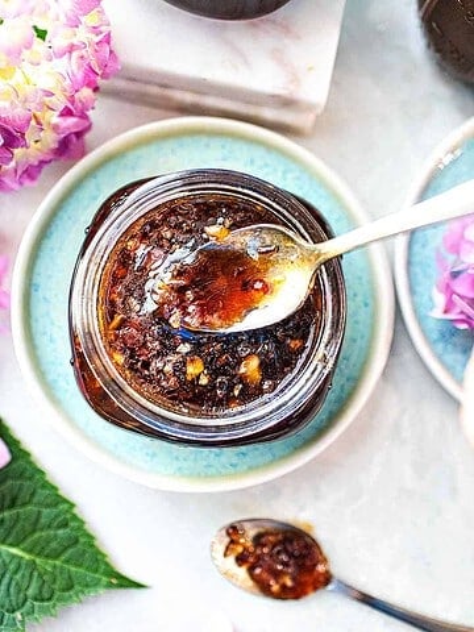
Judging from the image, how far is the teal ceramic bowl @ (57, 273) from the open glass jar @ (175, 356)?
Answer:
roughly 6.1 cm
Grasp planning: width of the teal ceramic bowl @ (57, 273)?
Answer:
roughly 12.1 cm
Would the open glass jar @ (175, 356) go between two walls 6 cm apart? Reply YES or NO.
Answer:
NO
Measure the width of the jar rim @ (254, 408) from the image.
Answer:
roughly 8.1 cm
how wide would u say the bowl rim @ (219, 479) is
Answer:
roughly 12.1 cm
